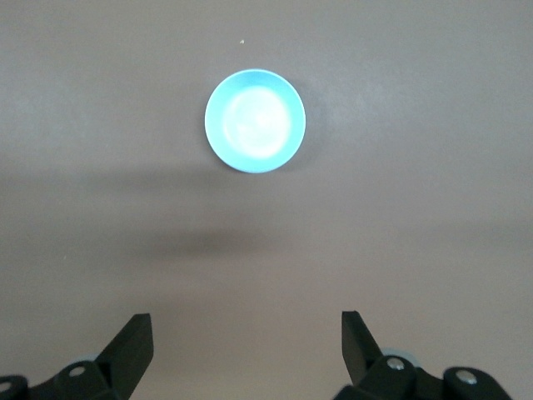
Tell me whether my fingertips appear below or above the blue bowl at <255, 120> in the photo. below
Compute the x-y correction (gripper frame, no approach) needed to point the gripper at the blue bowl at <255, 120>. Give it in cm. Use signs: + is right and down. (-0.4, -13.5)
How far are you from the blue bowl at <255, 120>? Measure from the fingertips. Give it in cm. 31.1
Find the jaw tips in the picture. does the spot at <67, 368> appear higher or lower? lower
